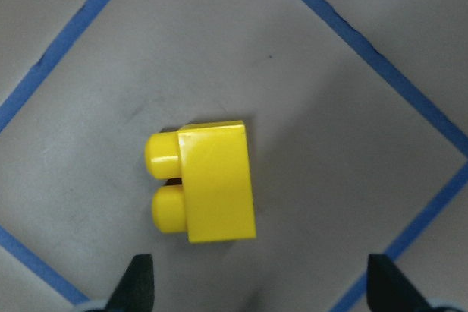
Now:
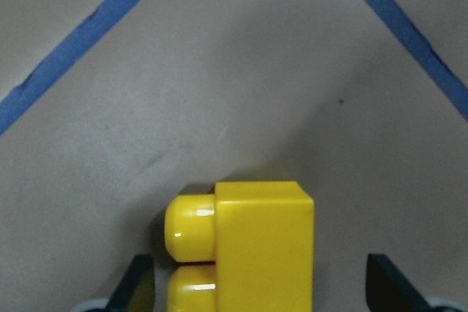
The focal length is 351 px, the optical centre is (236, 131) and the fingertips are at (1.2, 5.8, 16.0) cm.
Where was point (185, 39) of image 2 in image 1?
[150, 20]
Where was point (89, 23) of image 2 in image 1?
[80, 13]
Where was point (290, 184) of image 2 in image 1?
[236, 121]
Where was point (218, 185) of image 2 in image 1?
[183, 126]
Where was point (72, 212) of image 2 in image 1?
[81, 154]
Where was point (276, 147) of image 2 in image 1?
[225, 96]
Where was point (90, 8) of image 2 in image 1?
[80, 3]
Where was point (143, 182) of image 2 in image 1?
[130, 129]
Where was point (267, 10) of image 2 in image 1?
out of view
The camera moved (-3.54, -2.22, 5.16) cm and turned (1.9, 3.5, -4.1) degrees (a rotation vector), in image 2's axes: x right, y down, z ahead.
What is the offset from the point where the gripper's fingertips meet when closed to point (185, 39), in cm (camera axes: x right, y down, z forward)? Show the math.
Same point in image 1: (150, 20)
Lens distortion: small
Corrected for the turn = (150, 20) rotated by (-1.9, -3.5, 4.1) degrees = (136, 24)
Parallax in x = 136 - 185 = -49 px
Pixels from centre = 136 - 236 = -100 px
Depth = (focal length × move right - pixels from centre × move ahead) / parallax = (351 × (-3.54) - (-100) × 5.16) / (-49) = (-1242.54 - (-516)) / (-49) = -726.54 / (-49) = 14.8 cm
Right of the camera = (x - centre x) × depth / focal length = (185 - 236) × 14.8 / 351 = -2.2 cm
Down from the camera = (y - centre y) × depth / focal length = (39 - 131) × 14.8 / 351 = -3.9 cm
From the fingertips = (right, down, depth) - fingertips = (-2.2, -3.9, 14.8) - (1.2, 5.8, 16.0) = (-3.4, -9.7, -1.2) cm
Would the fingertips close on that exact spot? no
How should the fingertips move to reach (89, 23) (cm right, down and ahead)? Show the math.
Same point in image 1: (80, 13)
Lens distortion: small
Corrected for the turn = (80, 13) rotated by (-1.9, -3.5, 4.1) degrees = (64, 11)
Parallax in x = 64 - 89 = -25 px
Pixels from centre = 64 - 236 = -172 px
Depth = (focal length × move right - pixels from centre × move ahead) / parallax = (351 × (-3.54) - (-172) × 5.16) / (-25) = (-1242.54 - (-887.52)) / (-25) = -355.02 / (-25) = 14.2 cm
Right of the camera = (x - centre x) × depth / focal length = (89 - 236) × 14.2 / 351 = -5.9 cm
Down from the camera = (y - centre y) × depth / focal length = (23 - 131) × 14.2 / 351 = -4.4 cm
From the fingertips = (right, down, depth) - fingertips = (-5.9, -4.4, 14.2) - (1.2, 5.8, 16.0) = (-7.1, -10.2, -1.8) cm
Would the fingertips close on that exact spot? no
